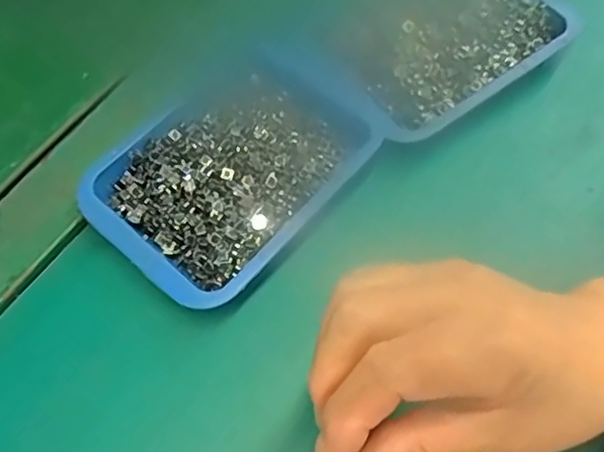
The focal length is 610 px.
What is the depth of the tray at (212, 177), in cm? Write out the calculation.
Endpoints: (320, 69), (133, 263)
Physical size ≈ 15.9 cm
Size in the image = sqrt((320 - 133)^2 + (263 - 69)^2) = 269 px
Depth = focal length * physical size / size in the image = 610 * 15.9 / 269 = 36.1 cm
